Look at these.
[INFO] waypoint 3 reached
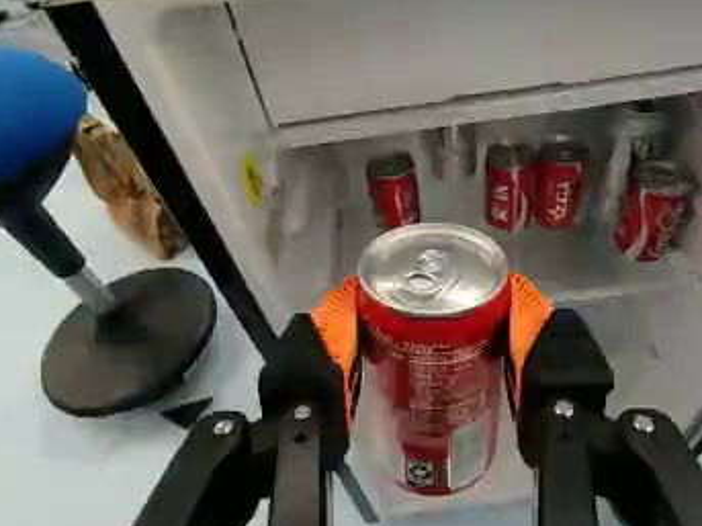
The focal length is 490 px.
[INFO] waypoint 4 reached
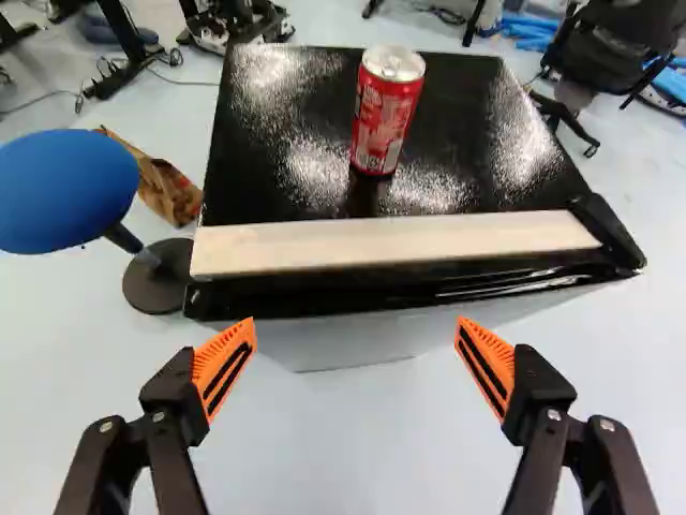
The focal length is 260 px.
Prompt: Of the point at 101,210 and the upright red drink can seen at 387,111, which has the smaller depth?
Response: That's the upright red drink can seen at 387,111.

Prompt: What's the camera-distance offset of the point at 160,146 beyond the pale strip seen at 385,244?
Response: Looks like 41.9 in.

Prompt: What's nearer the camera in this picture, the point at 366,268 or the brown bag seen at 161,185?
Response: The point at 366,268 is closer to the camera.

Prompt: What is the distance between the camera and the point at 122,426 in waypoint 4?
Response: Estimated at 4.0 in.

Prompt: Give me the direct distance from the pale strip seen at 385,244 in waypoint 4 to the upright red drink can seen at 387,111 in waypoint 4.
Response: Roughly 4.8 in in a straight line.

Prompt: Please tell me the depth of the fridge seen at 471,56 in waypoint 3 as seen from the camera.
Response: About 11.7 in from the camera.

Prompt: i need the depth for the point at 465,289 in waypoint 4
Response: Roughly 10.4 in.

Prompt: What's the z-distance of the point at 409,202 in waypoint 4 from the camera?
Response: Somewhere near 11.4 in.

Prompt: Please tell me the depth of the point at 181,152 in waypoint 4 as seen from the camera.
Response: It's 51.9 in away.

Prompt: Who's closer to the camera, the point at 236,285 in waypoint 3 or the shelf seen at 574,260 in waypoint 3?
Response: The closer one is the point at 236,285 in waypoint 3.

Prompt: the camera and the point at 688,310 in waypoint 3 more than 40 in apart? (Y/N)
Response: N.

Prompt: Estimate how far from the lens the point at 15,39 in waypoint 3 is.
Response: Maybe 99.0 in.

